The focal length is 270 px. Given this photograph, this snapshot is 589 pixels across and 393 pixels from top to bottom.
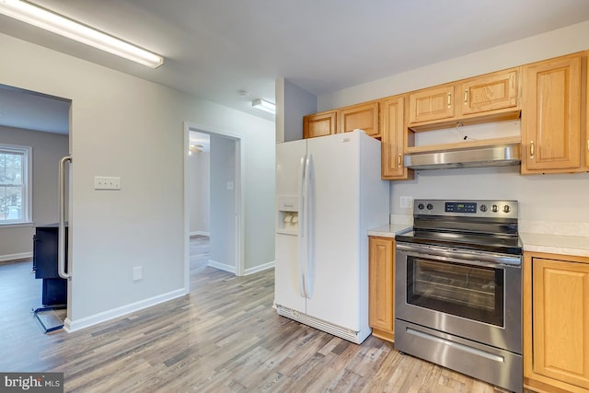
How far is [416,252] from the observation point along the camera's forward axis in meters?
2.02

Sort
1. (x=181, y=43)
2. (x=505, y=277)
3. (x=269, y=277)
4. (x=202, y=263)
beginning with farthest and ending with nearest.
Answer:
(x=202, y=263)
(x=269, y=277)
(x=181, y=43)
(x=505, y=277)

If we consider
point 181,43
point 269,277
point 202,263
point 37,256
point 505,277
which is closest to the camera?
point 505,277

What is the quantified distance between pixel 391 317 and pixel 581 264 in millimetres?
1240

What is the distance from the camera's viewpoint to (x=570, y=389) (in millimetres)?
1581

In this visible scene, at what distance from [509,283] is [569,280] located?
284mm

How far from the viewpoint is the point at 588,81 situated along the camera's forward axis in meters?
1.75

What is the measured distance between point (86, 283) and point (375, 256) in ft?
8.73

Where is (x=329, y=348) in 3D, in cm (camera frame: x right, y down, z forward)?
(29, 123, 219)

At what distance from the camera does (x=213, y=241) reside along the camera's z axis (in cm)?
450

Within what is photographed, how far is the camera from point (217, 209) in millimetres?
4406

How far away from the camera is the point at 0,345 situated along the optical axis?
2148 mm

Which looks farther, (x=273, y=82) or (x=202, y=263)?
(x=202, y=263)

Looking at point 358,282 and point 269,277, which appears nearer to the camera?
point 358,282

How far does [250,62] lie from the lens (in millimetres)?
2514

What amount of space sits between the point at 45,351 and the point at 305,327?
6.85 ft

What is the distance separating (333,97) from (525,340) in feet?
9.04

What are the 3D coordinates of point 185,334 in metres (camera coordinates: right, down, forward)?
(-0.96, 1.22, 2.38)

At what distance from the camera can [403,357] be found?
6.79ft

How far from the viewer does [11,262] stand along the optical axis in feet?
15.5

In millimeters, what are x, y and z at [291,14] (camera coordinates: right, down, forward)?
(-22, -1253, 1851)

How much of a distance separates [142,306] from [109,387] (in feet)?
4.08

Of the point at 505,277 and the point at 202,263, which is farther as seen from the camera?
the point at 202,263
